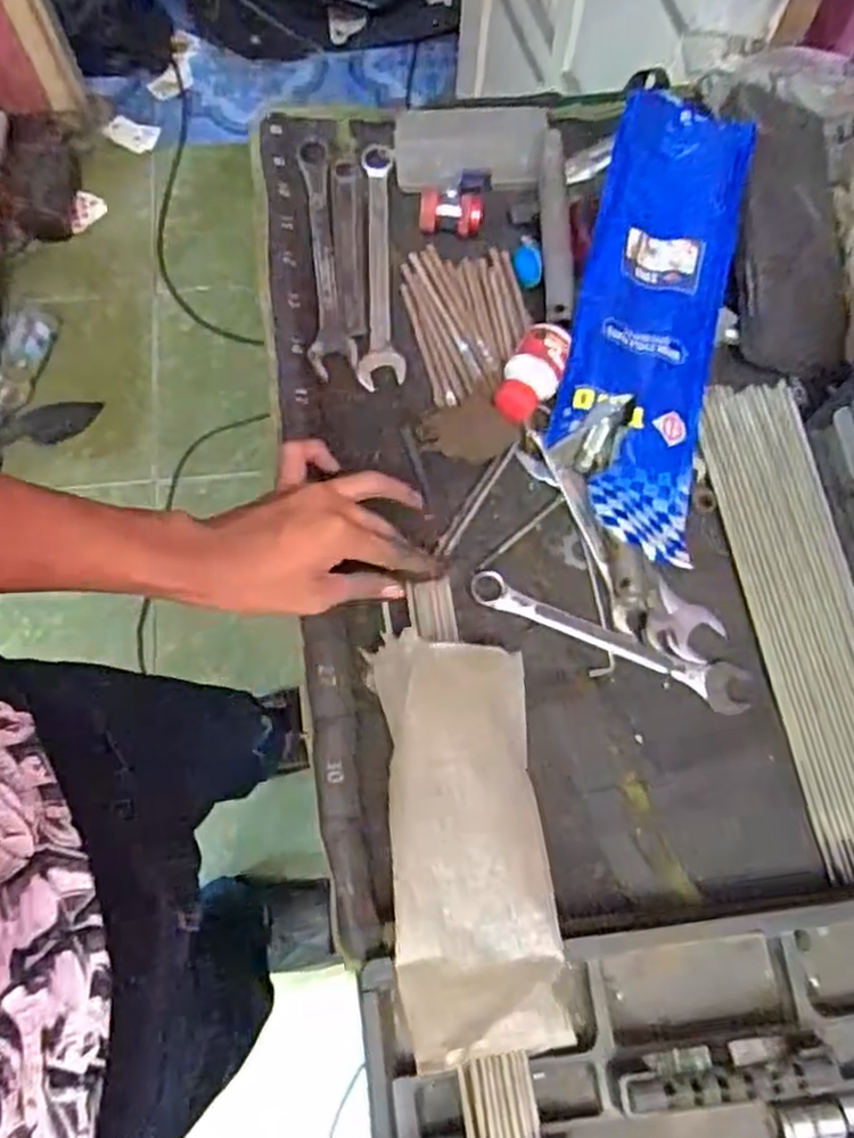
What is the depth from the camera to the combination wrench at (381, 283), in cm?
63.5
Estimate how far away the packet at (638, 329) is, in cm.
57.3
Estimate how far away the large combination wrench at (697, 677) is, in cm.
54.7
